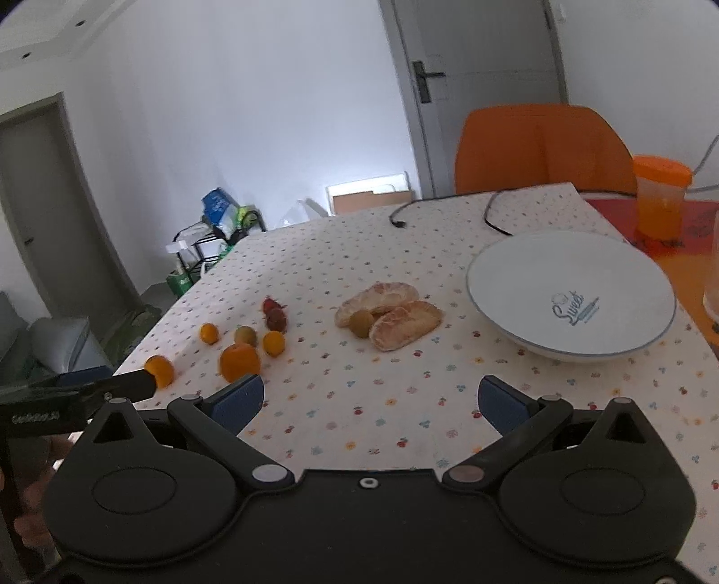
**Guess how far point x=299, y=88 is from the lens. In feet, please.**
5.0 feet

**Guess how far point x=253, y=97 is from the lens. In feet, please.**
5.2 feet

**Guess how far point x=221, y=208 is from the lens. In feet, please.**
5.9 feet

